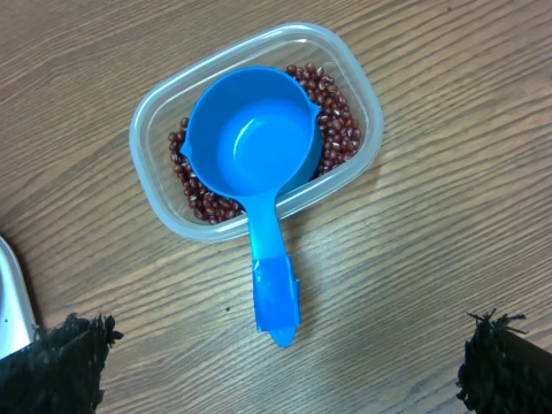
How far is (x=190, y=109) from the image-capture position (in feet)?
0.89

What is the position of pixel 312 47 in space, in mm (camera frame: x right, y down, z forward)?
(25, -110, 257)

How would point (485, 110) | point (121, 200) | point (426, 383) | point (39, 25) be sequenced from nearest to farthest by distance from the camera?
1. point (426, 383)
2. point (485, 110)
3. point (121, 200)
4. point (39, 25)

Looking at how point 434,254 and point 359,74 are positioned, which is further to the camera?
point 434,254

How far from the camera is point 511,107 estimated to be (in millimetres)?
292

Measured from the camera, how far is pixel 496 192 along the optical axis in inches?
11.11

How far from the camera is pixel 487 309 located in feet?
0.88

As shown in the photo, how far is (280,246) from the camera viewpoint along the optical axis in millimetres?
217

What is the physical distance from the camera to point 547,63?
0.963 ft

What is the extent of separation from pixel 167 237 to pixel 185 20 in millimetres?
202

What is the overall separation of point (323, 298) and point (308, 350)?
40 millimetres

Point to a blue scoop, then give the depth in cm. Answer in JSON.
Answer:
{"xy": [253, 138], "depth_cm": 28.0}

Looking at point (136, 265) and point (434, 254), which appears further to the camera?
point (136, 265)

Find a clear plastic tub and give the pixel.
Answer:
[155, 173]

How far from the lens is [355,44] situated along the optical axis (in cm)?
31.9

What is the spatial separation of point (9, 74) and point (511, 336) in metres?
0.44

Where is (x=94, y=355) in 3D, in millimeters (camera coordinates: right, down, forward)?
(-44, 36, 92)

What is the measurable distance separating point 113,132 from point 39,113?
0.08 meters

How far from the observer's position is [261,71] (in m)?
0.24
